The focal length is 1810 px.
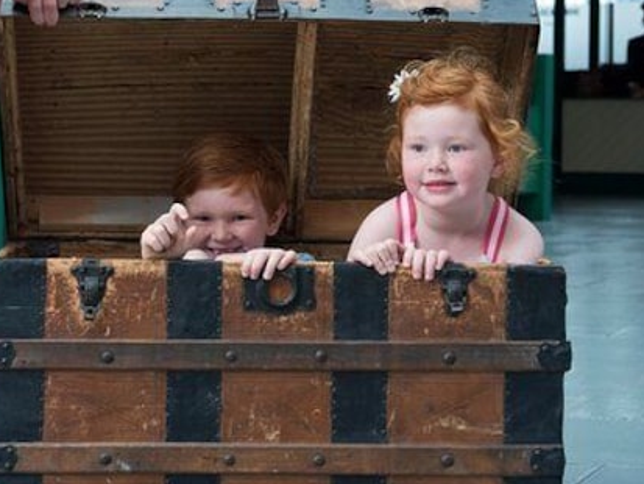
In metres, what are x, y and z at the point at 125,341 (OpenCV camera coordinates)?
(-0.34, 0.17, 3.14)

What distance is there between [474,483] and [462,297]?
1.13ft

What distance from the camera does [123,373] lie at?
3.16 meters

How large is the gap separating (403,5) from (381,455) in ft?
3.01

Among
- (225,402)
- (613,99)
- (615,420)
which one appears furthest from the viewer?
(613,99)

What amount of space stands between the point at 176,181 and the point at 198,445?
84cm

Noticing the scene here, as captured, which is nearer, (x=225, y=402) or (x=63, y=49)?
(x=225, y=402)

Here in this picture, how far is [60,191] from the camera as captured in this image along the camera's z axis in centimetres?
410

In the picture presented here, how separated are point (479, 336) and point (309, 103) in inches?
33.7

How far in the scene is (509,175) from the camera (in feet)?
12.0

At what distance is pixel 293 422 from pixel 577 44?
1709cm

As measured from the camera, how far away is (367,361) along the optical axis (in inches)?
125

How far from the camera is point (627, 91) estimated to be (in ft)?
61.0

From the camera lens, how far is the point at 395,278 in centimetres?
317

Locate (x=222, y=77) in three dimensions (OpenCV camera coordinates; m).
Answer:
(-0.22, -0.36, 3.95)

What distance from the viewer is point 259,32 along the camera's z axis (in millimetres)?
3801

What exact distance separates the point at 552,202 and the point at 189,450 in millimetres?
14332

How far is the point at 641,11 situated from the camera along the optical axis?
20.0 metres

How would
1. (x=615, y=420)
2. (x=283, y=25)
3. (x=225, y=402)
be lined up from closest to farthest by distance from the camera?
(x=225, y=402), (x=283, y=25), (x=615, y=420)

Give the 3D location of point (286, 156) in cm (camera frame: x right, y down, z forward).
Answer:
(-8, -19, 409)

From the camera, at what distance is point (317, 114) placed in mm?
4040

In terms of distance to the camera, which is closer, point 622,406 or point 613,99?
point 622,406

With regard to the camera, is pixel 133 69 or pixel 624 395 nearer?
pixel 133 69
